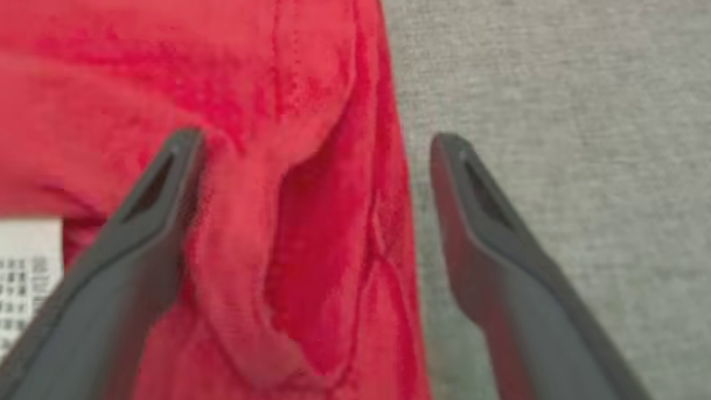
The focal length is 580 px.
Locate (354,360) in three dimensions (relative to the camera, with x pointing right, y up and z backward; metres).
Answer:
(0.000, -0.026, -0.099)

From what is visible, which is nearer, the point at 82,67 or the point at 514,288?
the point at 514,288

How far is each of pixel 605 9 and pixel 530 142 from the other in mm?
44

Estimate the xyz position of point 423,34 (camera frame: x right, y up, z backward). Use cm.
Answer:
(1.6, 3.9, -13.0)

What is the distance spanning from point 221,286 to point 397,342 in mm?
30

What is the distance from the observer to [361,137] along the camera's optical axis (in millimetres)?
109

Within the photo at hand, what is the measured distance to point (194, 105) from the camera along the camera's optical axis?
0.113m

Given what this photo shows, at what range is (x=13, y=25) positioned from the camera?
122mm

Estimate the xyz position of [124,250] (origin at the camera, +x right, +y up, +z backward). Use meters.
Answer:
(-0.031, -0.007, -0.078)

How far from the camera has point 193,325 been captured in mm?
99

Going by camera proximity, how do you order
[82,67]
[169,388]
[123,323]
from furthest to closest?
[82,67] → [169,388] → [123,323]

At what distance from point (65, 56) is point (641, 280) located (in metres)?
0.123

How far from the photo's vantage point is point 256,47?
0.378 feet

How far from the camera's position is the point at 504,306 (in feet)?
0.253

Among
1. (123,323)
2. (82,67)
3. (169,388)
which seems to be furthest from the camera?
(82,67)

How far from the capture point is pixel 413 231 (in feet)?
0.361

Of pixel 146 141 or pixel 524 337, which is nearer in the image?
pixel 524 337

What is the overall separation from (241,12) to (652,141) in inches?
3.55

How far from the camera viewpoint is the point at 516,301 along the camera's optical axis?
0.076 m

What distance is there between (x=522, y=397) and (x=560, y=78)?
0.254 feet

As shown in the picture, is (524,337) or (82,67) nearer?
(524,337)

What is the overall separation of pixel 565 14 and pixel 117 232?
11.0 cm

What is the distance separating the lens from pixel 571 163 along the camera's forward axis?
11.7 centimetres
